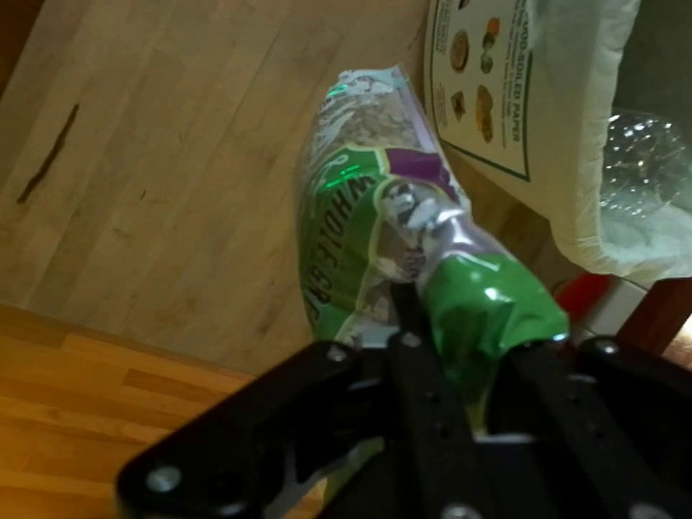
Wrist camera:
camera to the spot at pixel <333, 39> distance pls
About 41.3 cm.

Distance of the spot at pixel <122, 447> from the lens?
About 159.8 cm.

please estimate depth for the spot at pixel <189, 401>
About 162.8 cm.

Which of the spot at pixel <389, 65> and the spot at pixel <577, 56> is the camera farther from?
The spot at pixel <389, 65>.

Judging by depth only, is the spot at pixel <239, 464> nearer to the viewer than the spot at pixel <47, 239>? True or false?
True.

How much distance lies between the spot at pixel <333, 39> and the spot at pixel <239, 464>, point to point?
About 38.5 cm.

